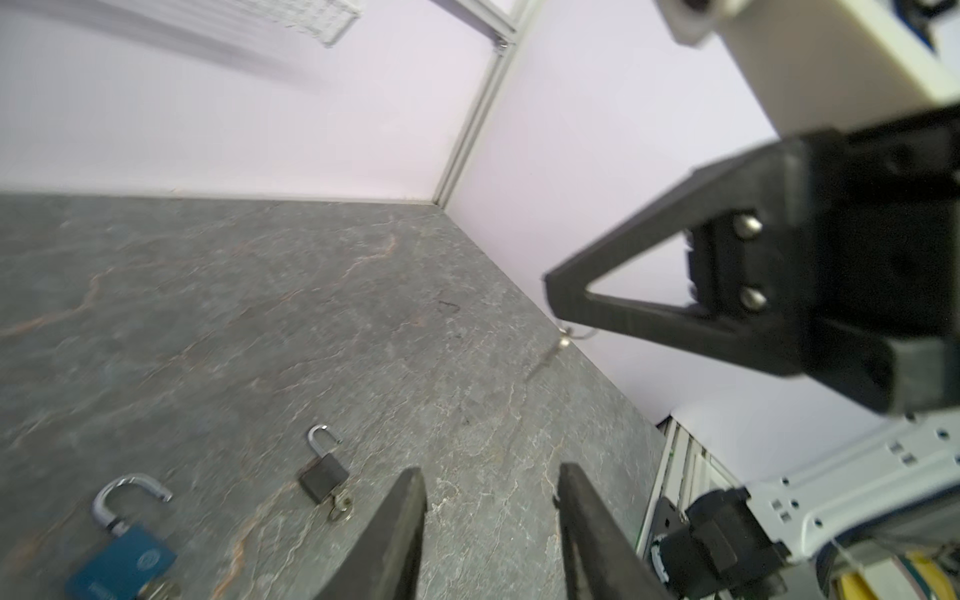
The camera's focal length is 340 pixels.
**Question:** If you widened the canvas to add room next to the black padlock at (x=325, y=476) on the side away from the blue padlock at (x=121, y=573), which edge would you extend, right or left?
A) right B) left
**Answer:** A)

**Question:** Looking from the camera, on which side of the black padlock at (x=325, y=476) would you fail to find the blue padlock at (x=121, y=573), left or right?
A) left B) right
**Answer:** B)

